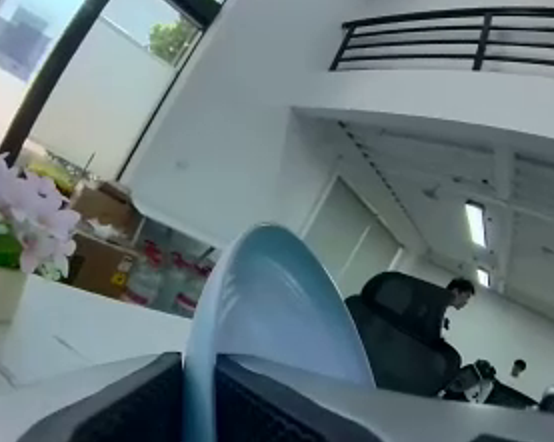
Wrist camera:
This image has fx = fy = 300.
The z-distance from the camera to the spot at pixel column 131, row 109 is 233 cm.
The camera is separated from the spot at pixel column 143, row 247 by 201 cm.
Between the spot at pixel column 111, row 201 and the spot at pixel column 245, row 15, the one that comes first in depth is the spot at pixel column 111, row 201.
Given the spot at pixel column 107, row 47 and the spot at pixel column 271, row 115, the farther one from the lens is the spot at pixel column 271, row 115.
Between the spot at pixel column 245, row 15 and the spot at pixel column 127, row 51, the distance is 116 cm.
The Euclidean distance from the spot at pixel column 107, row 47 to the spot at pixel column 143, row 247 measures 175 cm.
Measured in 3D, the distance from the spot at pixel column 271, row 115 to the spot at pixel column 111, row 201 is 182 cm.
